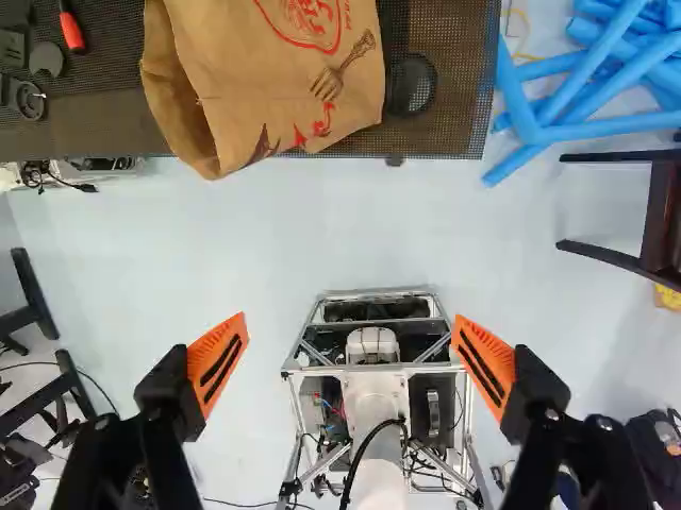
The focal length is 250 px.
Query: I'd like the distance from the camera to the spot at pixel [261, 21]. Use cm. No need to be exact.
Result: 23
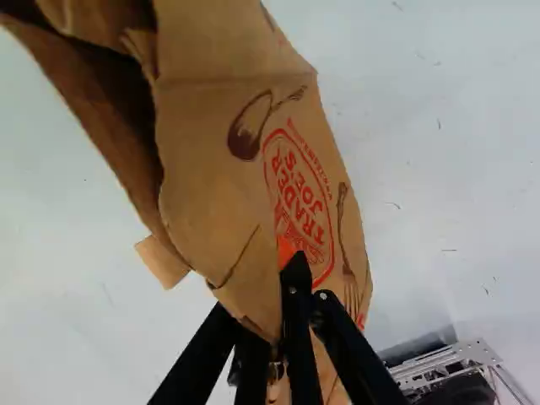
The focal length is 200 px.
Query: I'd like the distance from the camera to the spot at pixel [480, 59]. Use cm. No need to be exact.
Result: 32
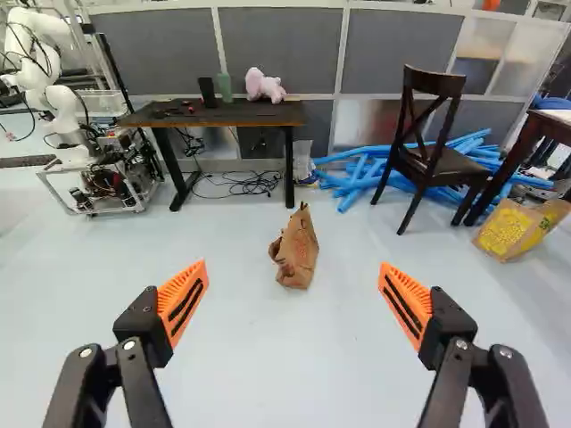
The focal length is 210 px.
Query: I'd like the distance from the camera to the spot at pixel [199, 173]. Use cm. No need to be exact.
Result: 208
